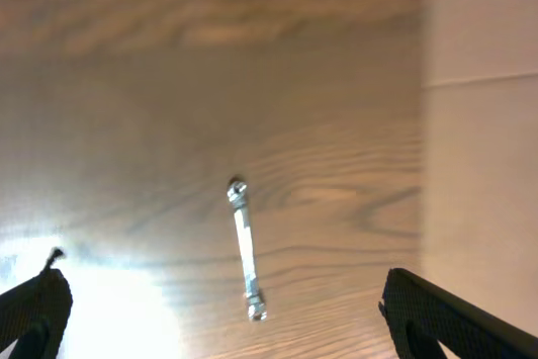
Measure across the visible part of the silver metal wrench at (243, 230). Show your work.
Physical size ≈ 16.8 cm
Opposite edges: (235, 178), (257, 321)
Size in the image = √((257 − 235)² + (321 − 178)²) = 145 px
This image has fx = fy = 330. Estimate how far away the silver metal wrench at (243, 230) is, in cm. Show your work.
Distance from the camera = focal length × physical size / size in the image = 330 × 16.8 / 145 = 38.2 cm
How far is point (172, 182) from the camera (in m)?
0.335
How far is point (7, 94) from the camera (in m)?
0.290
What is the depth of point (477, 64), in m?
0.316
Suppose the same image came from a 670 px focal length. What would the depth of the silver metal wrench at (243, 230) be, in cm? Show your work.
Distance from the camera = focal length × physical size / size in the image = 670 × 16.8 / 145 = 77.6 cm
